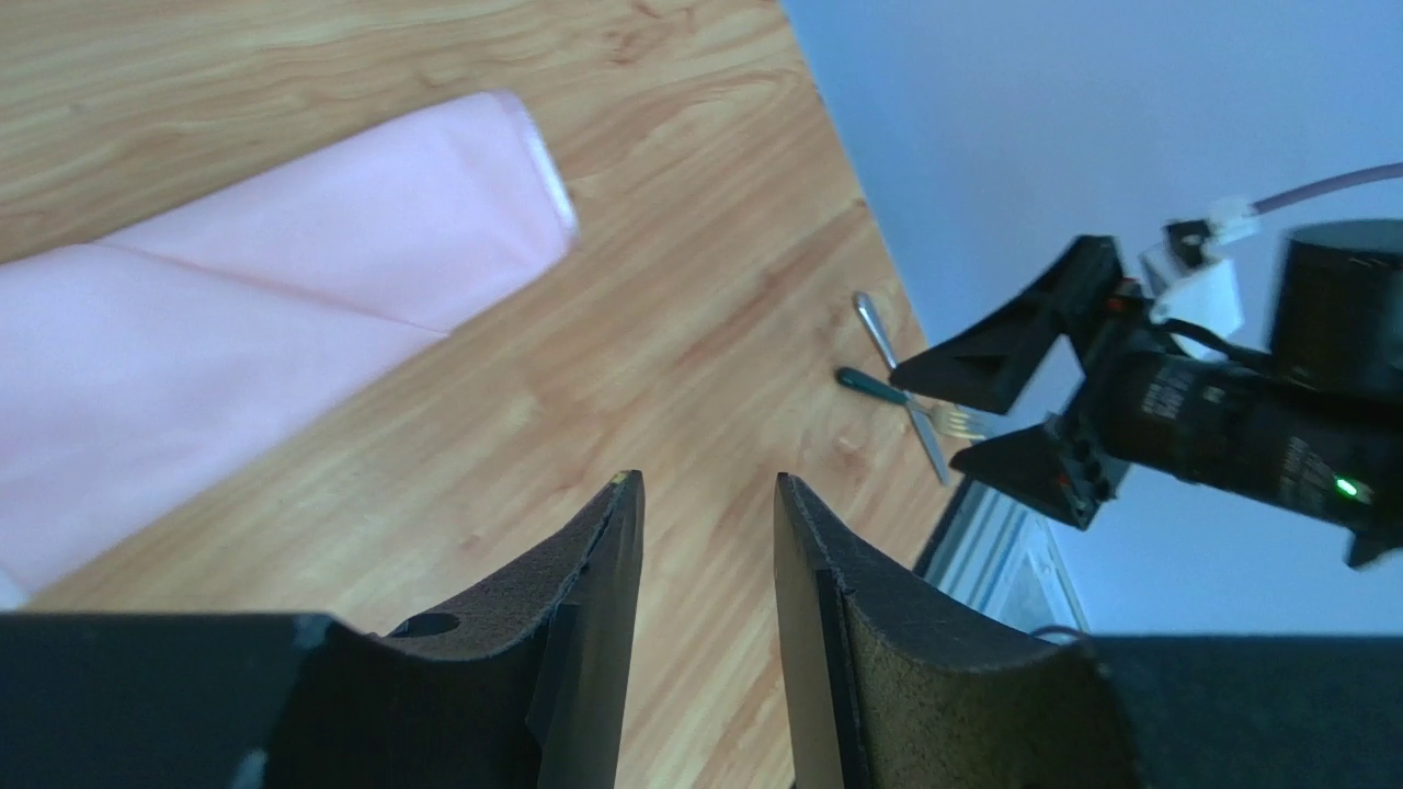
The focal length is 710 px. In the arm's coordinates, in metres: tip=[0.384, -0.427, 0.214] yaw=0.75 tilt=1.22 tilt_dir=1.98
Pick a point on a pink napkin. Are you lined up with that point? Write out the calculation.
Pink napkin: at (197, 327)
Where the gripper would land, going straight down: (385, 520)
Gap right in the picture: about -0.076 m
Gap up in the picture: about 0.060 m
Picture right, in the arm's axes = (cos(yaw), sin(yaw)) = (cos(0.75), sin(0.75)) = (0.732, 0.682)
Picture up, in the arm's axes = (-sin(yaw), cos(yaw)) = (-0.682, 0.732)
Move = gap right * picture right + gap up * picture up = -0.076 * (0.732, 0.682) + 0.060 * (-0.682, 0.732) = (-0.097, -0.008) m
Target = tip + move = (0.384, -0.427) + (-0.097, -0.008) = (0.287, -0.435) m
Distance to move = sqrt((-0.097)^2 + (-0.008)^2) = 0.097 m
Lined up (within 0.02 m)? 0.097 >= 0.02, so no
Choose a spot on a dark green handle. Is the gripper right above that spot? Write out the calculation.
Dark green handle: at (855, 379)
Where the gripper would land, going straight down: (385, 520)
Gap right in the picture: about 0.319 m
Gap up in the picture: about 0.115 m
Picture right, in the arm's axes = (cos(yaw), sin(yaw)) = (cos(0.75), sin(0.75)) = (0.732, 0.682)
Picture up, in the arm's axes = (-sin(yaw), cos(yaw)) = (-0.682, 0.732)
Move = gap right * picture right + gap up * picture up = 0.319 * (0.732, 0.682) + 0.115 * (-0.682, 0.732) = (0.155, 0.302) m
Target = tip + move = (0.384, -0.427) + (0.155, 0.302) = (0.539, -0.125) m
Distance to move = sqrt(0.155^2 + 0.302^2) = 0.339 m
Lined up (within 0.02 m)? 0.339 >= 0.02, so no
